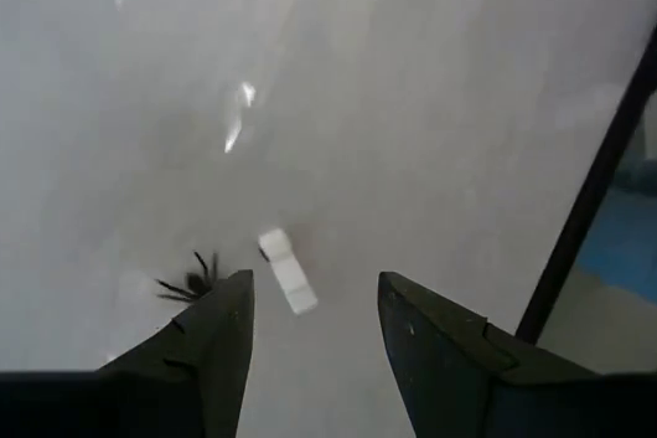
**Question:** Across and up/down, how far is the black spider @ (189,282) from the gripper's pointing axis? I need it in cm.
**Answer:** left by 4.8 and down by 2.4

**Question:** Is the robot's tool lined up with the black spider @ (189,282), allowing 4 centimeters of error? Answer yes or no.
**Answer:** no

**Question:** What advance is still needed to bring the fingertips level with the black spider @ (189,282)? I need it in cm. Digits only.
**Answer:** 4.7

